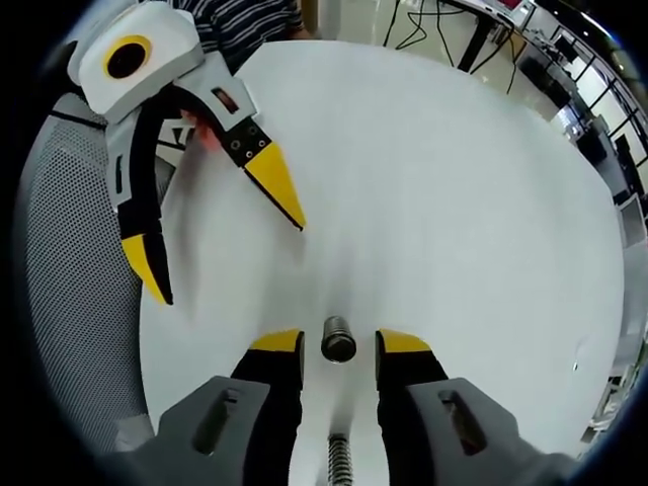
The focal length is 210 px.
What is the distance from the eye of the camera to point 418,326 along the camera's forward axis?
0.14m

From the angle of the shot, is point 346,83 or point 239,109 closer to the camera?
point 239,109

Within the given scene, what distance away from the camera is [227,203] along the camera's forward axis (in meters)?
0.16

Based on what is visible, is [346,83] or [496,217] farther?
[346,83]

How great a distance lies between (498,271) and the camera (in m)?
0.15

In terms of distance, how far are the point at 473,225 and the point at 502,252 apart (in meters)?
0.04

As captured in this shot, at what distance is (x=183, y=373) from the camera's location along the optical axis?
120 mm

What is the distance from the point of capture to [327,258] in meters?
0.15

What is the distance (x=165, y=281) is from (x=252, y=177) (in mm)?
87

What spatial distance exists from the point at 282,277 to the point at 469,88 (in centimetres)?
37.4

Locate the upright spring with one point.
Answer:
(339,339)

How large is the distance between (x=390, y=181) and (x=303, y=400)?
18.2cm

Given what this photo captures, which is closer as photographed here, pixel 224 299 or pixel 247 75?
pixel 224 299

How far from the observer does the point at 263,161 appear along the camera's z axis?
104mm

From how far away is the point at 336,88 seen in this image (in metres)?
0.20

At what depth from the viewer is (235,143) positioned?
0.327 ft

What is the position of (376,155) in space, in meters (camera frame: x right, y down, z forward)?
(0.038, -0.074, 0.174)

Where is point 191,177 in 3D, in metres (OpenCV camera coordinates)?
(-0.133, -0.059, 0.165)
